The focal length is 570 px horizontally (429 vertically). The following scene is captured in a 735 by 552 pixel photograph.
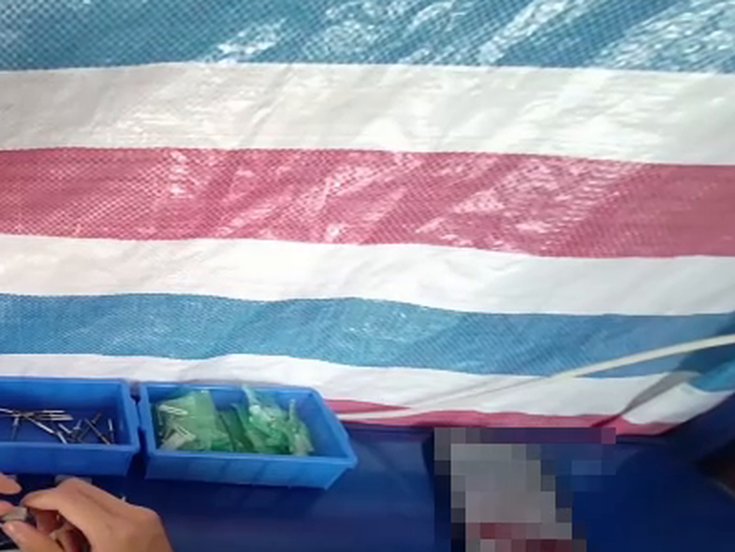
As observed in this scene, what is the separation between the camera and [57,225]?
1.125 ft

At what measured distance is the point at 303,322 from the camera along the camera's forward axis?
0.468 meters

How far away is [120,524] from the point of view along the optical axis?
272 millimetres

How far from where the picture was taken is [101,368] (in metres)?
0.423

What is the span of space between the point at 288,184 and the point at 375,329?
0.167 metres

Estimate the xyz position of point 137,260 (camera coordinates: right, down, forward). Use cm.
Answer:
(-13.4, -2.1, 37.9)

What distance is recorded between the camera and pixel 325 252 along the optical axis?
0.431 metres

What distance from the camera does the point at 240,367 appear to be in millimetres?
479

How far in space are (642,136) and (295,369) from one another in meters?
0.258

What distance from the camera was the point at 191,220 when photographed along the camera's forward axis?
380mm

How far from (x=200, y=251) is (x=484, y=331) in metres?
0.223

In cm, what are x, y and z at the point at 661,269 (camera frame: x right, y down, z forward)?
(16.7, 0.1, 53.4)

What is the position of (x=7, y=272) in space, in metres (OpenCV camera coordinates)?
(-0.216, -0.014, 0.344)

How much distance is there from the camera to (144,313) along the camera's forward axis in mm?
410

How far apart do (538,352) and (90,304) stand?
0.336 m

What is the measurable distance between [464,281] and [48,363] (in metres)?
0.295

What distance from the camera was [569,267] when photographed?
1.622 ft
